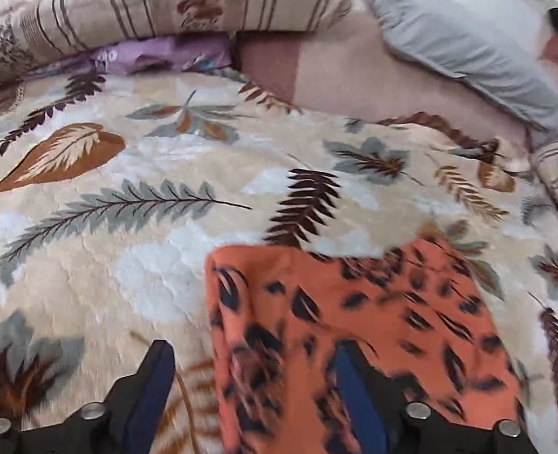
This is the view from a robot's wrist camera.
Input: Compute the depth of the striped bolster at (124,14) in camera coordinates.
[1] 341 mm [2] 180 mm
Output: [1]
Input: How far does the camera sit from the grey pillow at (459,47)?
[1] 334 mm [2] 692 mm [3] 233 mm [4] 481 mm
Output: [4]
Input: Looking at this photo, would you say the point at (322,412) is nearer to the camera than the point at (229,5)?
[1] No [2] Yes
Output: [2]
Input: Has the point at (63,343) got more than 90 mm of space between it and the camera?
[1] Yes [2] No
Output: [1]
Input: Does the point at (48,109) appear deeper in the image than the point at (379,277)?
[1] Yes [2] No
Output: [1]
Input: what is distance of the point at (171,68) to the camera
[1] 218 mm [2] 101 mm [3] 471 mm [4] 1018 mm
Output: [3]
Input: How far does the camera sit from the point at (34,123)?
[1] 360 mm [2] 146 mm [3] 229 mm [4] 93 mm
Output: [1]
